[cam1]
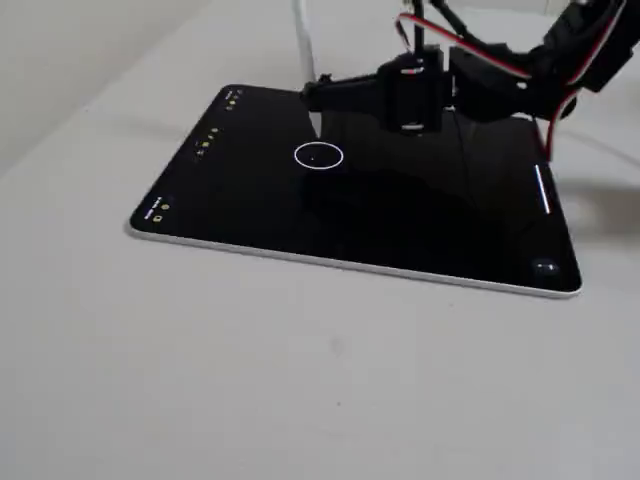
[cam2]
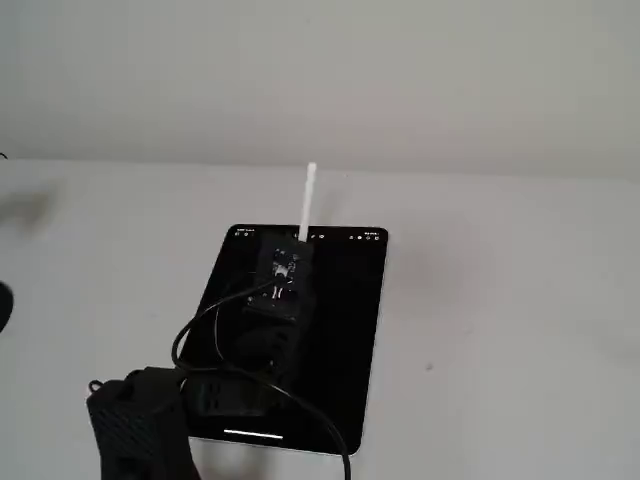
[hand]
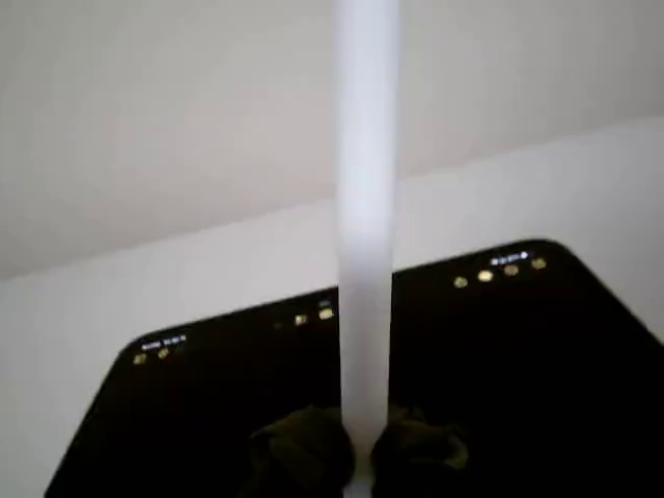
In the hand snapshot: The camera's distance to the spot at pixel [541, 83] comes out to 0.23 m.
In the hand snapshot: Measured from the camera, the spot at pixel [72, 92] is 0.23 m away.
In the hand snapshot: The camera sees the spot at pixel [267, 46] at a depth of 0.21 m.
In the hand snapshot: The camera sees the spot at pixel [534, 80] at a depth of 0.23 m.
